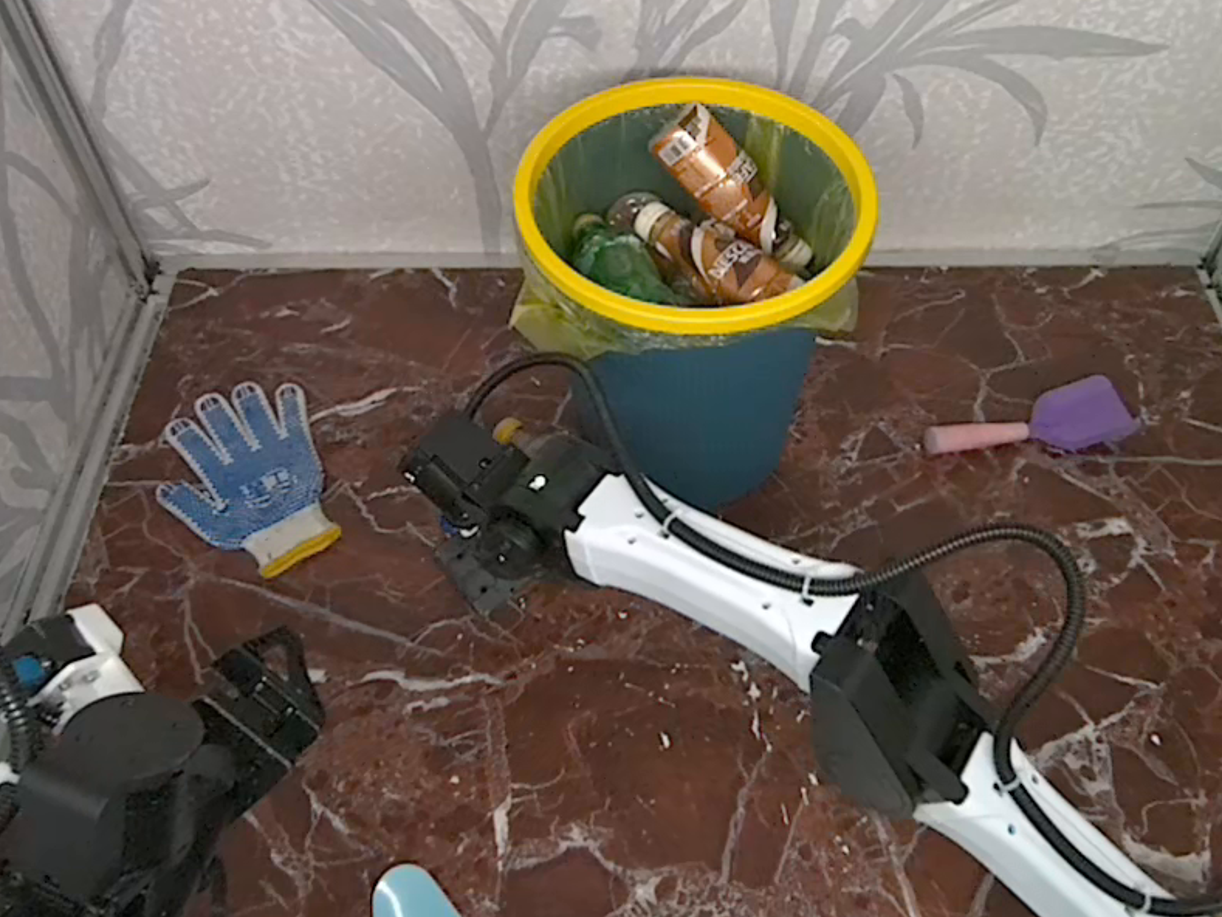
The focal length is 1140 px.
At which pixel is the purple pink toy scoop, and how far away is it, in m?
(1077, 415), 1.102 m
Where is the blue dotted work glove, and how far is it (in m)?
(265, 496), 1.045 m
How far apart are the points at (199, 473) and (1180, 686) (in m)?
0.879
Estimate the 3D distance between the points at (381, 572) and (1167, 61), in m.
0.887
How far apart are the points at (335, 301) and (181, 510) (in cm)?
28.6
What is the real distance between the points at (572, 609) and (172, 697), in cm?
49.6
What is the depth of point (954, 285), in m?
1.230
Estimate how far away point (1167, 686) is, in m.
0.936
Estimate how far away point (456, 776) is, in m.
0.882
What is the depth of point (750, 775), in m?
0.882
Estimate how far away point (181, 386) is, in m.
1.140
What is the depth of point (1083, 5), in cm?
106.2
